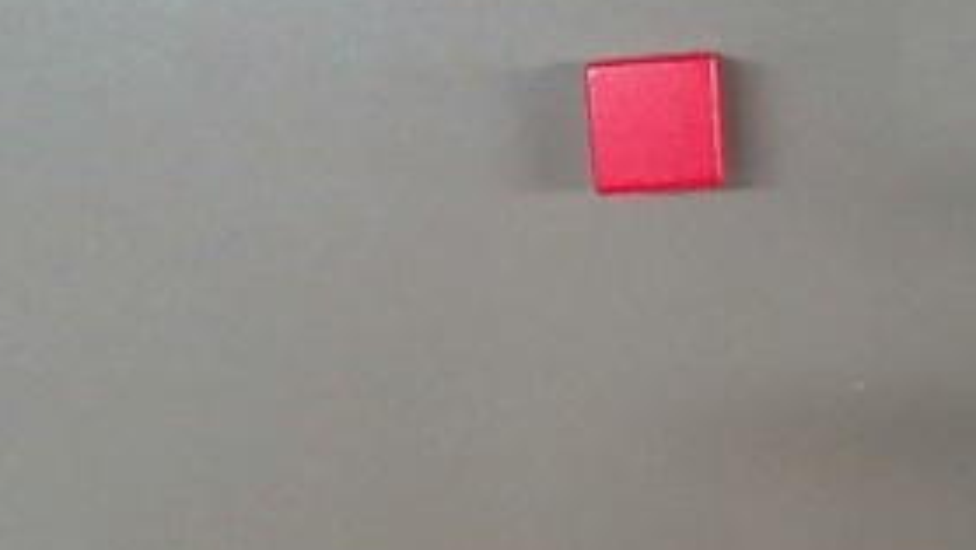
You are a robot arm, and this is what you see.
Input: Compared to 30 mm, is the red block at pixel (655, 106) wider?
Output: Yes
